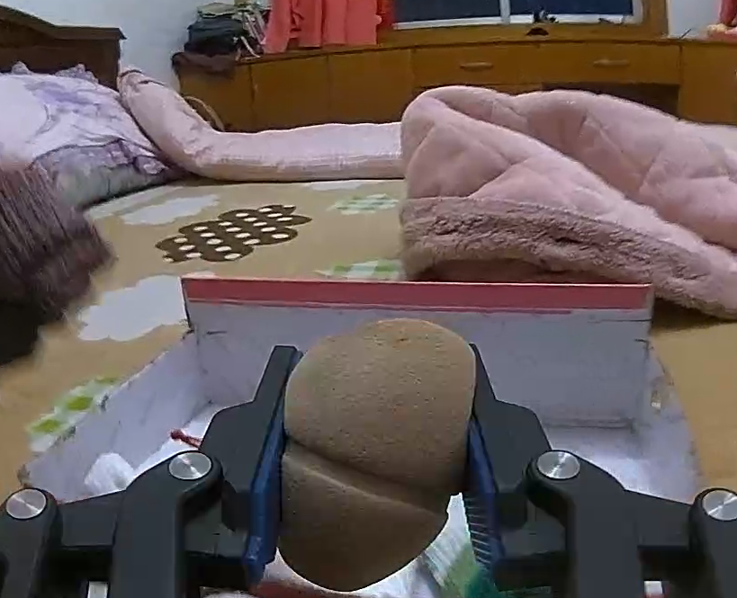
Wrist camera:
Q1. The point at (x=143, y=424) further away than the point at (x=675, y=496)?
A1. Yes

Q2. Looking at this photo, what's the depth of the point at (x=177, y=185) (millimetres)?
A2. 1184 mm

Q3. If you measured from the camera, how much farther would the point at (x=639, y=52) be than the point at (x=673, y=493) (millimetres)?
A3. 1715 mm

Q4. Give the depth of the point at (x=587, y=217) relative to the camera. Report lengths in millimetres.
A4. 394 mm

